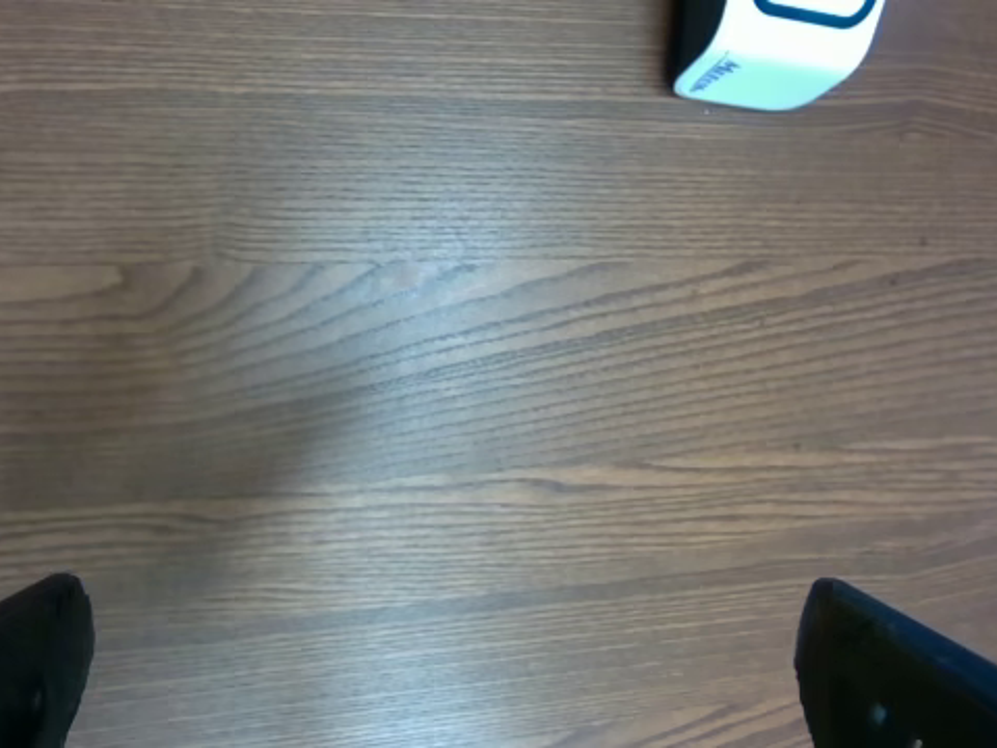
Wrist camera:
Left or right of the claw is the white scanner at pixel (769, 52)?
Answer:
right
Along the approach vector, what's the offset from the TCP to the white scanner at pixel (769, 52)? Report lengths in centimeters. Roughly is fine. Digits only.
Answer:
31
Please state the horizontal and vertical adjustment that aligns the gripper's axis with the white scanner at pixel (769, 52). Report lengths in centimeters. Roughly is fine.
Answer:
17 to the right, then 7 up
